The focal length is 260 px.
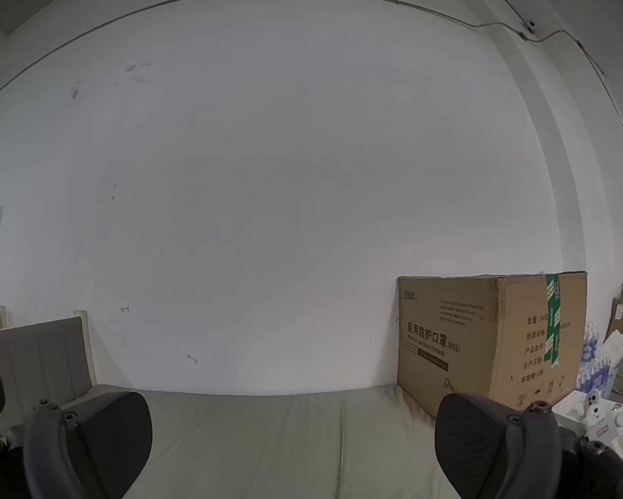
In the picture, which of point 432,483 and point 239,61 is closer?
point 432,483

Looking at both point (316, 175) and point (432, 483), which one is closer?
point (432, 483)

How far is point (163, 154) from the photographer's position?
1055mm

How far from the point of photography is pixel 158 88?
1.09 metres

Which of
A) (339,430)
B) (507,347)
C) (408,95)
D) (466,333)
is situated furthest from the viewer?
(408,95)

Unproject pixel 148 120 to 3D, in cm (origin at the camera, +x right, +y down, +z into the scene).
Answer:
(-83.4, -69.8, 106.9)

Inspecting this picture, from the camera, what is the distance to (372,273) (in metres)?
1.08

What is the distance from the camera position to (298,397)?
0.95m

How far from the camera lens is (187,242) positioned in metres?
1.02

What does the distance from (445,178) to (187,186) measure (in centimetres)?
122.9

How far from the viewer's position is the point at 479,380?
52.9cm

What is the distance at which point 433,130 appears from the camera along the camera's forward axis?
1188 mm

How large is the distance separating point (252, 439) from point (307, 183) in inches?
39.39

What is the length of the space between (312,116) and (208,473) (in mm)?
1412

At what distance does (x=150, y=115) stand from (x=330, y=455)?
1652mm

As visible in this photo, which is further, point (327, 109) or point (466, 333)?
point (327, 109)

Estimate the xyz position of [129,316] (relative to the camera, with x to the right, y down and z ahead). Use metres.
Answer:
(-0.835, 0.292, 0.956)

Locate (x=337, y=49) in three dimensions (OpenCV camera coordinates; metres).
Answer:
(0.164, -1.156, 1.205)

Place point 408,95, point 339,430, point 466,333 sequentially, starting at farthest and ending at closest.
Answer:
1. point 408,95
2. point 339,430
3. point 466,333

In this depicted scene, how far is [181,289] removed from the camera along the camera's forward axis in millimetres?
998

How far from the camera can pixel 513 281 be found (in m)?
0.52

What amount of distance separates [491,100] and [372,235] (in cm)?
134.9

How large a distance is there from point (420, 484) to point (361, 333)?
2.246ft
